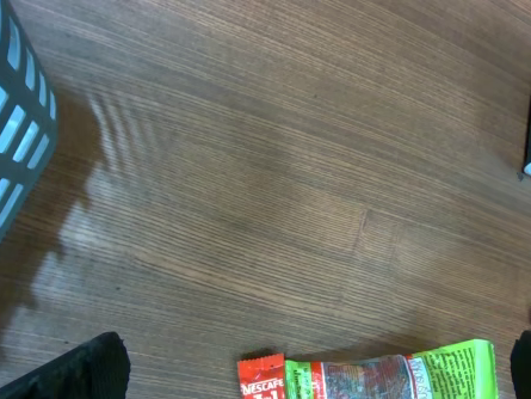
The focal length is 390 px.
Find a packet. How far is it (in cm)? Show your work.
Pixel: (428, 390)
Endpoints: (285, 388), (495, 384)
Size in pixels = sqrt((495 - 285)^2 + (388 - 384)^2) = 210 px
True size: about 16.4 cm
Depth = focal length * true size / size in pixels = 390 * 16.4 / 210 = 30.5 cm
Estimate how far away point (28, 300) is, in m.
0.25
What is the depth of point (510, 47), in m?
0.40
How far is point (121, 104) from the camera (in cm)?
28.1
